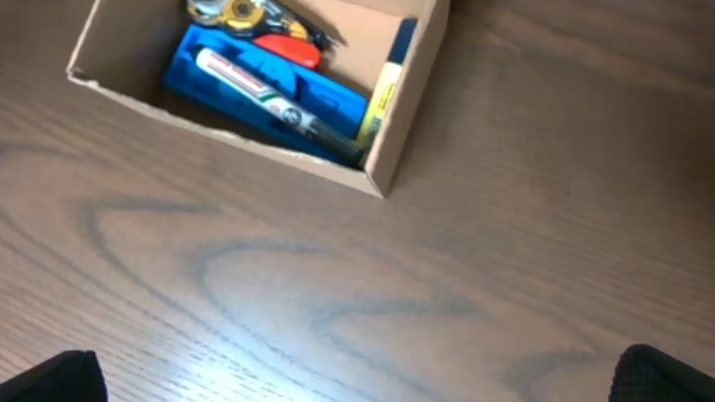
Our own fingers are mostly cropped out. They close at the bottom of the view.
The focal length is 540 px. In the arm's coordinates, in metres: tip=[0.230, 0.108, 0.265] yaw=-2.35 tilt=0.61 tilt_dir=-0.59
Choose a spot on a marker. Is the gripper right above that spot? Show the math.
Marker: at (302, 122)
Going straight down, the gripper lands at: (406, 311)
Error right in the image ≈ -0.065 m
Error up in the image ≈ 0.121 m
Image right, in the arm's axes = (cos(yaw), sin(yaw)) = (cos(-2.35), sin(-2.35)) = (-0.703, -0.711)
Image up, in the arm's axes = (-sin(yaw), cos(yaw)) = (0.711, -0.703)
Move = error right × image right + error up × image up = -0.065 × (-0.703, -0.711) + 0.121 × (0.711, -0.703) = (0.132, -0.039) m
Goal = tip + move = (0.230, 0.108) + (0.132, -0.039) = (0.362, 0.069) m
Distance to move = √(0.132² + (-0.039)²) = 0.138 m
Lined up (within 0.02 m)? 0.138 ≥ 0.02, so no
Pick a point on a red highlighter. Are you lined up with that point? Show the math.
Red highlighter: at (287, 47)
Going straight down, the gripper lands at: (406, 311)
Error right in the image ≈ -0.079 m
Error up in the image ≈ 0.180 m
Image right, in the arm's axes = (cos(yaw), sin(yaw)) = (cos(-2.35), sin(-2.35)) = (-0.703, -0.711)
Image up, in the arm's axes = (-sin(yaw), cos(yaw)) = (0.711, -0.703)
Move = error right × image right + error up × image up = -0.079 × (-0.703, -0.711) + 0.180 × (0.711, -0.703) = (0.184, -0.070) m
Goal = tip + move = (0.230, 0.108) + (0.184, -0.070) = (0.414, 0.038) m
Distance to move = √(0.184² + (-0.070)²) = 0.197 m
Lined up (within 0.02 m)? 0.197 ≥ 0.02, so no
